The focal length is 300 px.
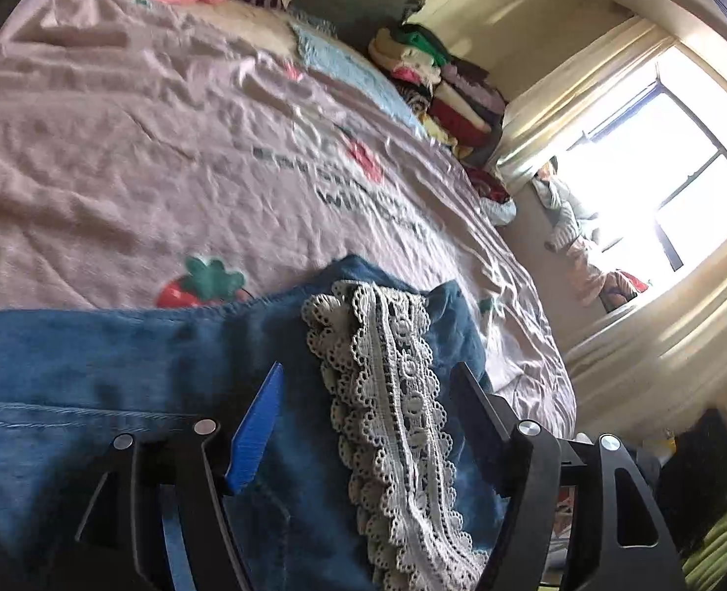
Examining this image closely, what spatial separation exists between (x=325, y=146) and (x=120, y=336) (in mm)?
282

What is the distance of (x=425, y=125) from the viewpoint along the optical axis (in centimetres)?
153.2

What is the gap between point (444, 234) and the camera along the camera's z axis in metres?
0.42

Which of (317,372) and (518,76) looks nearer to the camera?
(317,372)

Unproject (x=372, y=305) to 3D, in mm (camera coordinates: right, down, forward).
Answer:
(5, 5, 154)

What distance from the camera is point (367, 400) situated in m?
0.13

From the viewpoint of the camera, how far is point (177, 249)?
0.14 meters

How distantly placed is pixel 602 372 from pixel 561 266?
25.89 inches

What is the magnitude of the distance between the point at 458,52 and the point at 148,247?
276.5 cm

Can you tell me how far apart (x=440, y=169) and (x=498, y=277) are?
1.055 feet

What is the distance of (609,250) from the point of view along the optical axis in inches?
68.97

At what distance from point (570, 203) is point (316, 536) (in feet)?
7.17

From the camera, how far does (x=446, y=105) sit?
1.52 metres

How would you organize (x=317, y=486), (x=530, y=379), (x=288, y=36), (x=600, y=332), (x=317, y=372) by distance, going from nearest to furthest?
(x=317, y=486), (x=317, y=372), (x=530, y=379), (x=288, y=36), (x=600, y=332)

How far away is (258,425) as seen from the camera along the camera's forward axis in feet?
0.27

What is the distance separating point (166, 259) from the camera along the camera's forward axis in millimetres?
129

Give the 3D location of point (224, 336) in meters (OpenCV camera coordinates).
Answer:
(-0.059, 0.018, 0.119)

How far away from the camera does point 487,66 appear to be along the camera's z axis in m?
1.92

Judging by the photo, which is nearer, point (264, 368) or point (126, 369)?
point (126, 369)

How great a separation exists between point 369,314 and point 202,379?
85 millimetres

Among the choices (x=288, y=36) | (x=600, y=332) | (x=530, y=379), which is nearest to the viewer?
(x=530, y=379)

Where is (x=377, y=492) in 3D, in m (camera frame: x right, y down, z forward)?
(0.006, 0.088, 0.115)

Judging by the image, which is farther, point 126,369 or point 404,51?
point 404,51
